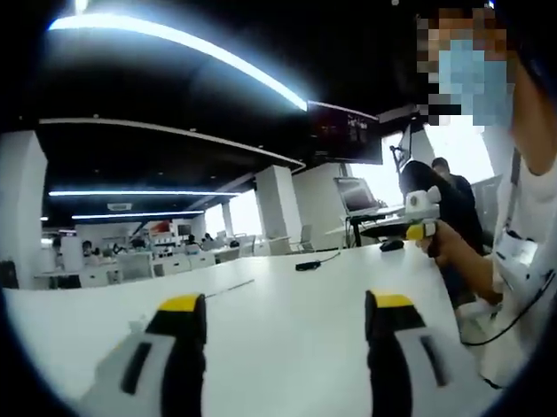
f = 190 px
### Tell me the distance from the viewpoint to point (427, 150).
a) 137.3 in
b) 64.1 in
a

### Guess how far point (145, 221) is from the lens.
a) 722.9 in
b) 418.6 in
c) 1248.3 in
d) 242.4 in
d

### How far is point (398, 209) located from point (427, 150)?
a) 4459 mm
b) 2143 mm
a

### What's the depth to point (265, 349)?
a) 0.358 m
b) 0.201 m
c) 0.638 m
b

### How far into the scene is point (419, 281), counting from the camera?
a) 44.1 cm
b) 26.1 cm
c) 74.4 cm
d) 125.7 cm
b

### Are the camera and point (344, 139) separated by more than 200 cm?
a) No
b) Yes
a

